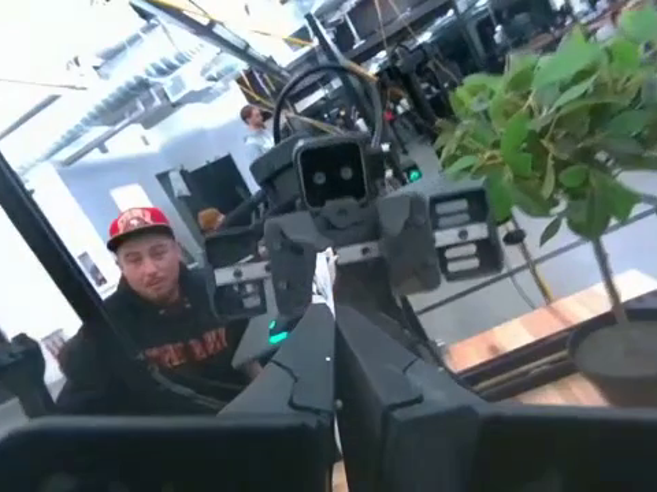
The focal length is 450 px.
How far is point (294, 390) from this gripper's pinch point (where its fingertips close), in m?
0.046

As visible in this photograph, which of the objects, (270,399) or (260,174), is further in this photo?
(260,174)

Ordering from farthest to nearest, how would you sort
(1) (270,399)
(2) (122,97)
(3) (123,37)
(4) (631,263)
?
(2) (122,97) → (3) (123,37) → (4) (631,263) → (1) (270,399)

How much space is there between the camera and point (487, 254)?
284 mm

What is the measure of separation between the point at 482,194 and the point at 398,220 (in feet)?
0.200

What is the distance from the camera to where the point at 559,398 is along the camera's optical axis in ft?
1.996

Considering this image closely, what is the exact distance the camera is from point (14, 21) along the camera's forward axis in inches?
115.00

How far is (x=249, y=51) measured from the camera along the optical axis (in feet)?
13.223

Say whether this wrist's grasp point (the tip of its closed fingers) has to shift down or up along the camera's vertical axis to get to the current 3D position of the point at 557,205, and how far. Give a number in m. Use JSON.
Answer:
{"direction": "up", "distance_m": 0.054}

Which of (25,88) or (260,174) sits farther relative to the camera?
(25,88)

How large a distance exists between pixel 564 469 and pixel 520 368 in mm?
711

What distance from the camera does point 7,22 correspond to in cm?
289.3

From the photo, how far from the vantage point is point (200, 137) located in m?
4.340

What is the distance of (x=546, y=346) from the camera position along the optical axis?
687mm

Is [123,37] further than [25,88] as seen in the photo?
Yes

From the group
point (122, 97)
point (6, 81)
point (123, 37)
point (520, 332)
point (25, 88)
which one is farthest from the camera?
point (122, 97)

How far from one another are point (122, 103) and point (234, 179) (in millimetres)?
1292

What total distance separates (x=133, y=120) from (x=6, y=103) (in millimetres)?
1056

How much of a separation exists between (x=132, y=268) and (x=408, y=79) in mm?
893

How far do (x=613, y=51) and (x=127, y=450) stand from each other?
0.462 metres

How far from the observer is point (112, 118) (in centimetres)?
408.1

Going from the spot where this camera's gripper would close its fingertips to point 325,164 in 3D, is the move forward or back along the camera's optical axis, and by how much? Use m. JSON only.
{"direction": "forward", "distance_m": 0.189}

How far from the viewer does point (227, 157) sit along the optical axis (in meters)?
4.431

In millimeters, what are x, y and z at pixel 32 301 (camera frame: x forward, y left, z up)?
(3650, 2607, -489)

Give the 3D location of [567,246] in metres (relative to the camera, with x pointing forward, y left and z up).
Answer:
(2.681, -1.373, -0.005)

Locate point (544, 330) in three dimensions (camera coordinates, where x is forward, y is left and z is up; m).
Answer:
(0.748, -0.347, -0.137)

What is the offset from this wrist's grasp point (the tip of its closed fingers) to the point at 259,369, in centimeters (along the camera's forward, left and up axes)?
(97.2, 17.3, -28.7)
